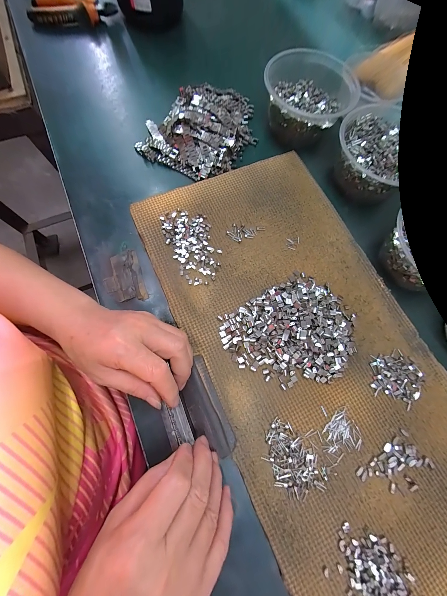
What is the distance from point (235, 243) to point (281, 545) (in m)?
0.319

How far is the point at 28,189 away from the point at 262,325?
1.564 meters

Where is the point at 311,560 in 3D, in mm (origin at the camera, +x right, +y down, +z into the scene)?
(82, 244, 207)

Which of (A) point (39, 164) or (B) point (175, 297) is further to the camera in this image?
(A) point (39, 164)

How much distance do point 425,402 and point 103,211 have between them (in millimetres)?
463

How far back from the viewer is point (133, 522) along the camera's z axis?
0.146m

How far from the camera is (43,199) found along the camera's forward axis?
1192 mm

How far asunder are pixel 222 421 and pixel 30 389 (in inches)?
6.72

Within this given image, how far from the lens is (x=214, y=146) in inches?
12.56

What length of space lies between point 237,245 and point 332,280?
0.430 feet

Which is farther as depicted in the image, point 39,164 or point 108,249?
point 39,164

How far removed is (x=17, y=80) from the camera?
0.368 m

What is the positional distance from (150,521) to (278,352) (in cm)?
17.6

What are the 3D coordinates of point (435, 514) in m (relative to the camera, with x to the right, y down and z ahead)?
(0.213, 0.217, 0.224)

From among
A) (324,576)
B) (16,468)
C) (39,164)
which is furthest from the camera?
(39,164)

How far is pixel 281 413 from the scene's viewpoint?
242mm

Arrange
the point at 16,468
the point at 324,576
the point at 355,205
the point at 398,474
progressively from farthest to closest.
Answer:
the point at 355,205, the point at 398,474, the point at 324,576, the point at 16,468

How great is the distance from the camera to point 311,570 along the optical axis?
205 mm

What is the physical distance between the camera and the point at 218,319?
26.3 centimetres

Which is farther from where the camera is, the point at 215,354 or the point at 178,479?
the point at 215,354

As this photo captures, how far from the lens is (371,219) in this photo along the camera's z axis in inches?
13.71

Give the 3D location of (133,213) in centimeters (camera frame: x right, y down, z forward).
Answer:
(-12.0, -11.2, 29.6)

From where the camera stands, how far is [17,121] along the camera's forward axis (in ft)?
1.231
